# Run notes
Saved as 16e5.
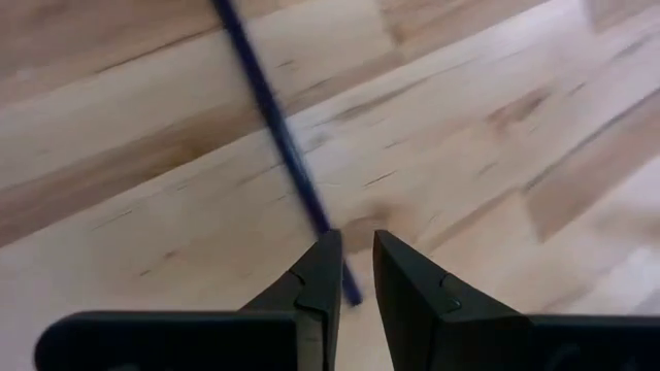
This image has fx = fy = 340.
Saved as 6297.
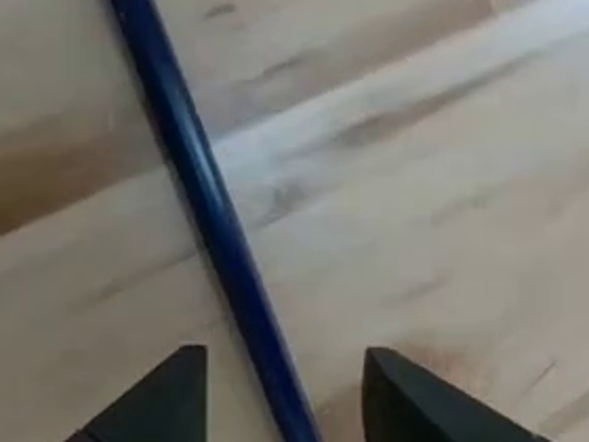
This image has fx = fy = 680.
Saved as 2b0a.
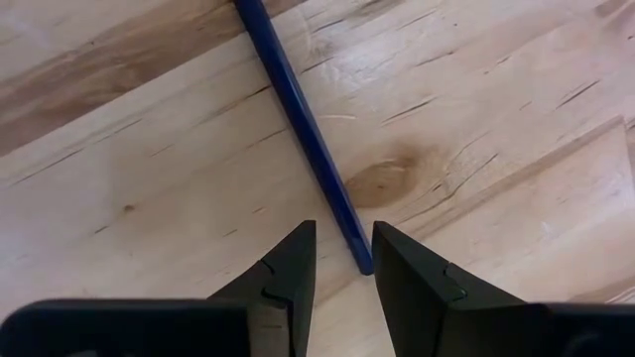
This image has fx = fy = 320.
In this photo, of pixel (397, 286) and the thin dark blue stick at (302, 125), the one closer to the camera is pixel (397, 286).
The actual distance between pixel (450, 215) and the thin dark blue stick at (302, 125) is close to 3 in.
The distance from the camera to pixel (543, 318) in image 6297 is 6 in.
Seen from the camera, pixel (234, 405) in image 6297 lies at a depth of 5 in.
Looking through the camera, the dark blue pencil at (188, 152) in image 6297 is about 5 in away.
